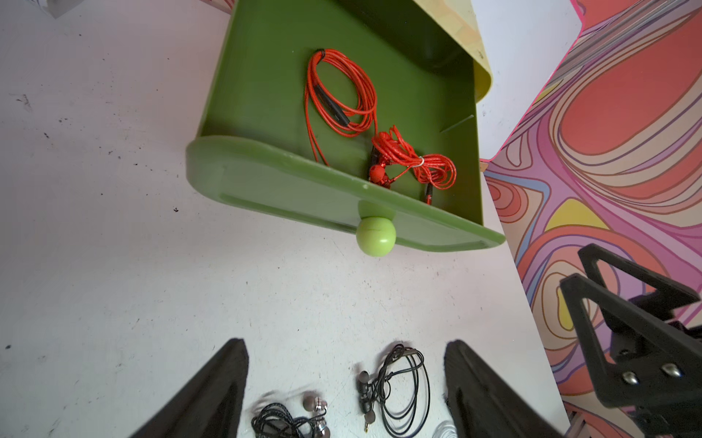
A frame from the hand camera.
Distance from the fingertips to the top drawer at (304, 189): 6.5 cm.
